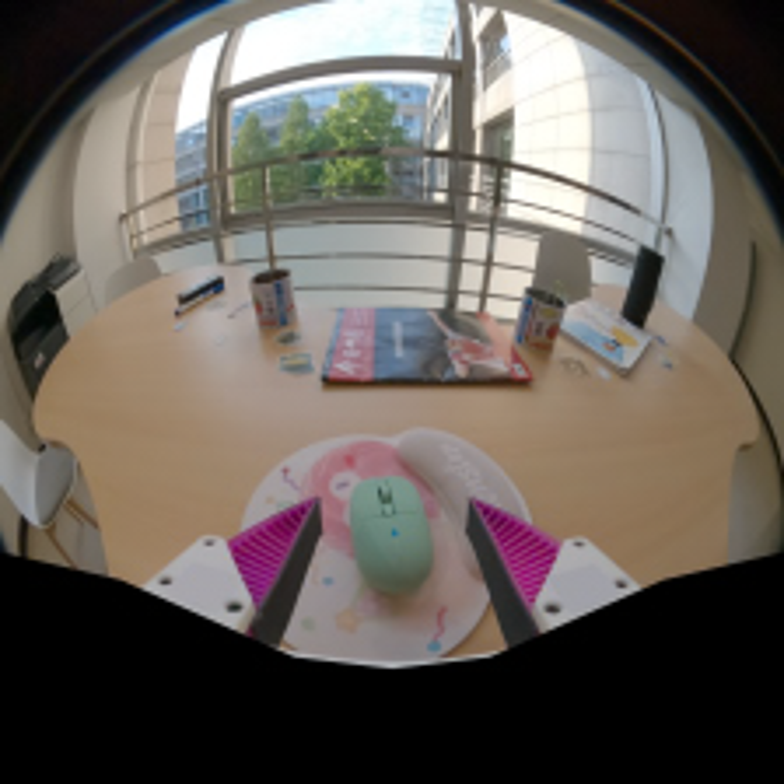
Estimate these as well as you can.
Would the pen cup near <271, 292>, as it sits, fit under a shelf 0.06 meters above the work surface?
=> No
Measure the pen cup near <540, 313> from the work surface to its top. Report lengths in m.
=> It stands 0.086 meters high.
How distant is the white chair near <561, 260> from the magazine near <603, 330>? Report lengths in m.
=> They're about 0.925 meters apart.
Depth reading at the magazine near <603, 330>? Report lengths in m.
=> Roughly 0.513 meters from the viewpoint.
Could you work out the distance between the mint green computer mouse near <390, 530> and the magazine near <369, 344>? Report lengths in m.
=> It's about 0.294 meters.
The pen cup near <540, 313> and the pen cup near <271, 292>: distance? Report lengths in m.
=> About 0.420 meters apart.
